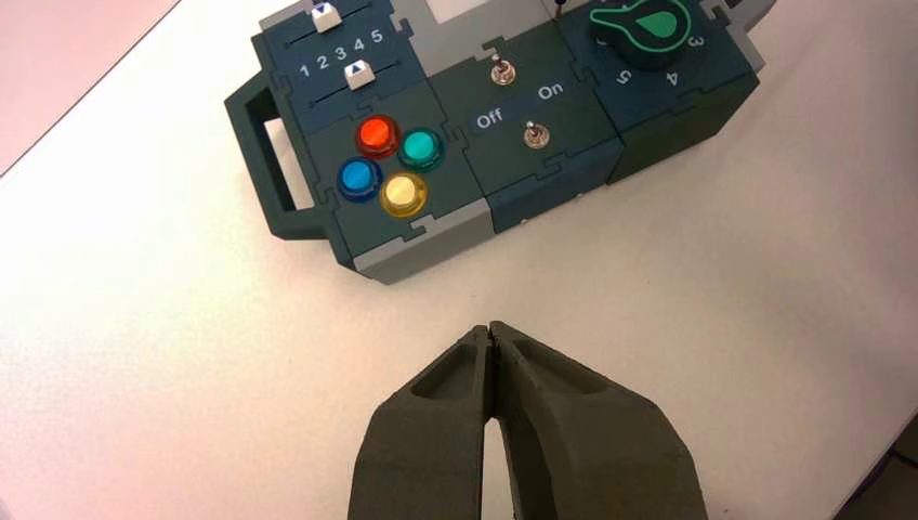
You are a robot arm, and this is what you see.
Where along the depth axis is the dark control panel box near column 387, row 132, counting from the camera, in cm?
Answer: About 32.7 cm.
